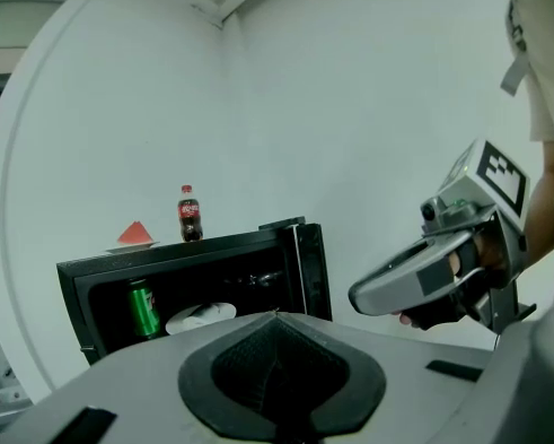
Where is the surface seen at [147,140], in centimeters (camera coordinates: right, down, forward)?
(-47.3, -30.7, 50.6)

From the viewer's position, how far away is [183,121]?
629mm

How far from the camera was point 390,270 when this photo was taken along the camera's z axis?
4.73 inches

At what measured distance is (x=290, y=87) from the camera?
71.2cm

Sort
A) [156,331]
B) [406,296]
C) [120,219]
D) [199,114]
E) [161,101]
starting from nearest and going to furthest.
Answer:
[406,296] → [156,331] → [120,219] → [161,101] → [199,114]

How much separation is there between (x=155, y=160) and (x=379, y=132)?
2.686ft

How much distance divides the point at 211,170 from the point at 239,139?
254 millimetres

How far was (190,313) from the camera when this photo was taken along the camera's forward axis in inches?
12.45

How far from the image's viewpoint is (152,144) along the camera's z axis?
0.524 m

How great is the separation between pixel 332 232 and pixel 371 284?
21.22 inches

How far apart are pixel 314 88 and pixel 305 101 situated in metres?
0.071

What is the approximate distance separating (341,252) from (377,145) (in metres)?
0.416

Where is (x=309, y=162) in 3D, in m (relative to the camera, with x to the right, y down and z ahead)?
(0.134, -0.246, 0.680)

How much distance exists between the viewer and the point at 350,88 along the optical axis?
0.570 metres

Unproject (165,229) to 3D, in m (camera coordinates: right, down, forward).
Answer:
(-0.392, 0.024, 0.533)

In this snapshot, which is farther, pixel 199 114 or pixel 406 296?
pixel 199 114

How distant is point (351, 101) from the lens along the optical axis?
22.64 inches

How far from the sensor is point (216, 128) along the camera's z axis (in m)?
0.752

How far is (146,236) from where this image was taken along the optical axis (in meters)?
0.356

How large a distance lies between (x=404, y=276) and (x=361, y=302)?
0.037 meters

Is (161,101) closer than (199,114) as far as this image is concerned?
Yes

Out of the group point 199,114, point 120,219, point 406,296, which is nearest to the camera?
point 406,296
